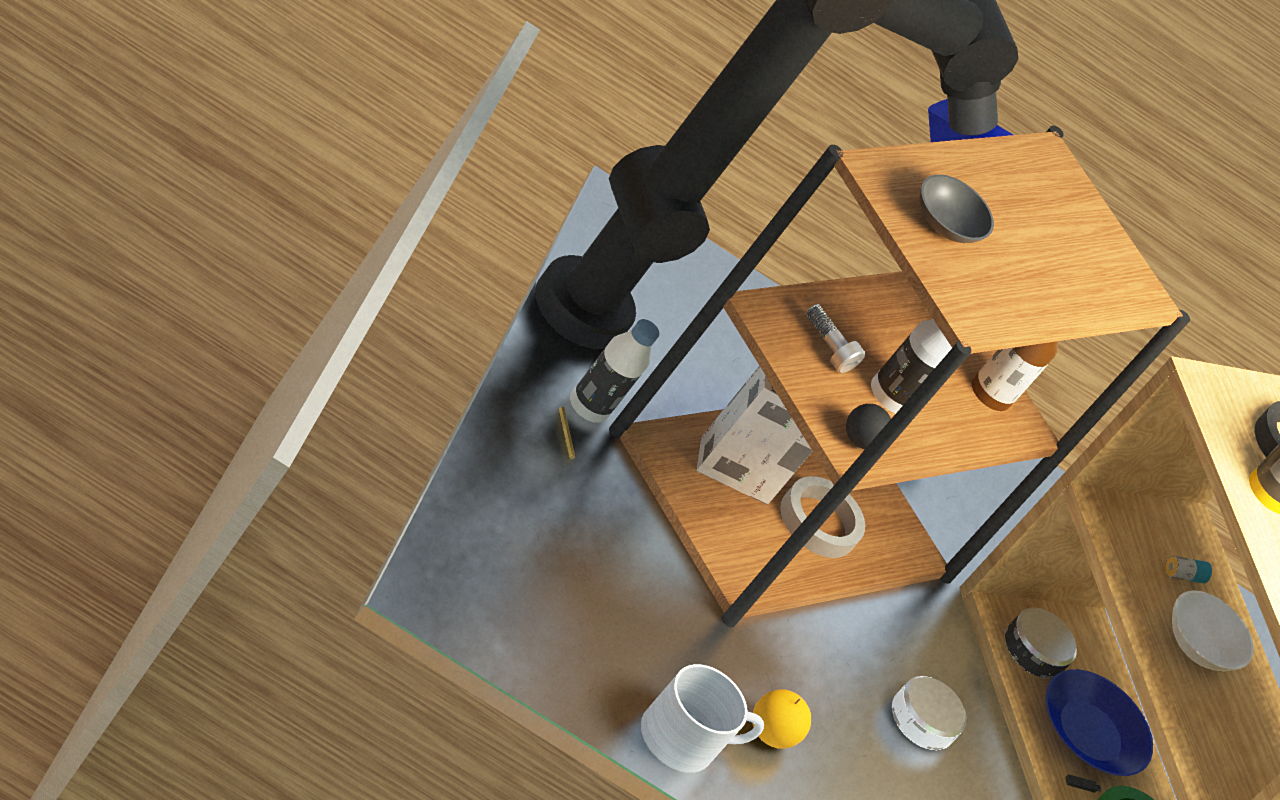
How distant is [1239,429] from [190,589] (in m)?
1.188

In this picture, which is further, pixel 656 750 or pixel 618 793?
pixel 618 793

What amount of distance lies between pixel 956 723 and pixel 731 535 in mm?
339

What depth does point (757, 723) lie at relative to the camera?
163.51 inches

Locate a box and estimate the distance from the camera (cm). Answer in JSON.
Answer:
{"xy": [753, 442], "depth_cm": 440.2}

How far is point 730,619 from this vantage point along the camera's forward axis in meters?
4.315

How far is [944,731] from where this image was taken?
4.339m

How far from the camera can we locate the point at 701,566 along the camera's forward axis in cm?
435.4

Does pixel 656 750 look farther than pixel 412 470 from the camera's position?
No

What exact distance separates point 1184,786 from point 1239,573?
1848 mm

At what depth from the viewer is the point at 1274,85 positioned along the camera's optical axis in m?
6.976

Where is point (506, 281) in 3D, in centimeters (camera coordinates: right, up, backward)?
(-19.6, 17.4, -554.1)

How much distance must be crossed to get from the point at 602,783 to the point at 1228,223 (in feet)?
6.900

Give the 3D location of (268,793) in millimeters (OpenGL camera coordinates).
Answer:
(-462, -489, -4696)

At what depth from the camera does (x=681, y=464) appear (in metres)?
4.438

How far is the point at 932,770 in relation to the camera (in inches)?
170.87

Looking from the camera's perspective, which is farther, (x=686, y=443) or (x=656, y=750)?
(x=686, y=443)

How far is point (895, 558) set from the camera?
452.3 centimetres

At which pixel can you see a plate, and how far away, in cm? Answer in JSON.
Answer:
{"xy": [1099, 722], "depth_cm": 450.7}
